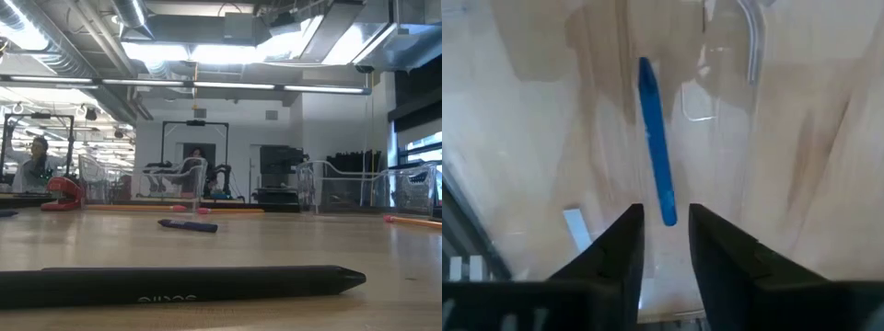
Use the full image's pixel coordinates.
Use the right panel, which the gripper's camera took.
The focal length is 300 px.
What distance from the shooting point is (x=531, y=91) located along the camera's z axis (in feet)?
0.384

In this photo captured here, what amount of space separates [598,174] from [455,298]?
0.115 metres

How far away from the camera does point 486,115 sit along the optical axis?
12.2 centimetres

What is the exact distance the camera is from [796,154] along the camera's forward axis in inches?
5.86

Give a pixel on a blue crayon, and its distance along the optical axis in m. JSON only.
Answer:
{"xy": [654, 138], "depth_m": 0.131}

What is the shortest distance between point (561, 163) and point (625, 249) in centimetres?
8.5

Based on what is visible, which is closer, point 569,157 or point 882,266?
point 569,157

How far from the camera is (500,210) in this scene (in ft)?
0.519

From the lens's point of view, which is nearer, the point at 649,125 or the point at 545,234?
the point at 649,125

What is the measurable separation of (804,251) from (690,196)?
96 mm

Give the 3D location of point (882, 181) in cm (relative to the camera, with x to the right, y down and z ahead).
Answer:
(11.6, 0.9, 16.5)

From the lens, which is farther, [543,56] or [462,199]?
[462,199]

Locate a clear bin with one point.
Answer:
[748,55]

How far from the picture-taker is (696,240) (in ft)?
0.336

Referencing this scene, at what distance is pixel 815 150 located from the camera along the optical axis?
0.148 metres

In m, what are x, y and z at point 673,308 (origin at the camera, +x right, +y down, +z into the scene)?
(0.008, 0.113, 0.237)

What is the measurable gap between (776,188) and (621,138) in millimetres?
87

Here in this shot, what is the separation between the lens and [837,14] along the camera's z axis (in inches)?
4.33

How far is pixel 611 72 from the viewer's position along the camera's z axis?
0.377 ft
